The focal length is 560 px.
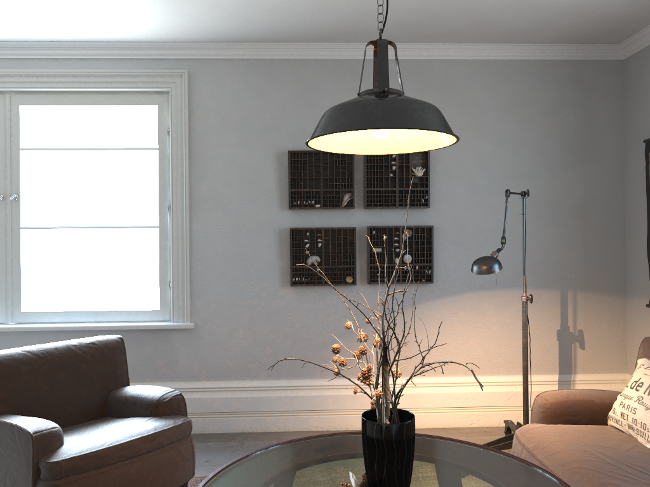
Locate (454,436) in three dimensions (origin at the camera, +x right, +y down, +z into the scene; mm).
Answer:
(885, 1342, 3837)

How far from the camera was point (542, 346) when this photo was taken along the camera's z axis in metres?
4.09

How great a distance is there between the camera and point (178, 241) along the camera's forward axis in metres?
3.97

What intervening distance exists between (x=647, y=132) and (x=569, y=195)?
0.65m

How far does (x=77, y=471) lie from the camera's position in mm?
2383

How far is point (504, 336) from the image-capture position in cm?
408

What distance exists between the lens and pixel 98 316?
401 cm

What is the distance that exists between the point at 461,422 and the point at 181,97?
3.05 meters

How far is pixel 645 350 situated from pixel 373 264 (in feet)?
5.72

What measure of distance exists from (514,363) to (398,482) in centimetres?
255

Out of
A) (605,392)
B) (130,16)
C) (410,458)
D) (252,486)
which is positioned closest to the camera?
(410,458)

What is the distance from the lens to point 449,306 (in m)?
4.07

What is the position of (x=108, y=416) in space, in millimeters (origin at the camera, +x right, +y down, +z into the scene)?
(-1218, 992, 3162)

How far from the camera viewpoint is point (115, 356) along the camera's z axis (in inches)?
128

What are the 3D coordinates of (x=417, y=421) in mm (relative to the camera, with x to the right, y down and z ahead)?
(663, 1296, 4014)

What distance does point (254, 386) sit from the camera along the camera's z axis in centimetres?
398

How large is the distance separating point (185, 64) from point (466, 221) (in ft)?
7.56

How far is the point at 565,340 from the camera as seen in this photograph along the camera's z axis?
4098mm

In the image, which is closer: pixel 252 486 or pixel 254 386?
pixel 252 486

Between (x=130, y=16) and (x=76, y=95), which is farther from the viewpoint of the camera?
(x=76, y=95)

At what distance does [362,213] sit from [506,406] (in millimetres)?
1724

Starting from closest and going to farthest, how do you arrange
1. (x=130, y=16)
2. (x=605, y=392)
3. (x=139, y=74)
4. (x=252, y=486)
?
(x=252, y=486)
(x=605, y=392)
(x=130, y=16)
(x=139, y=74)
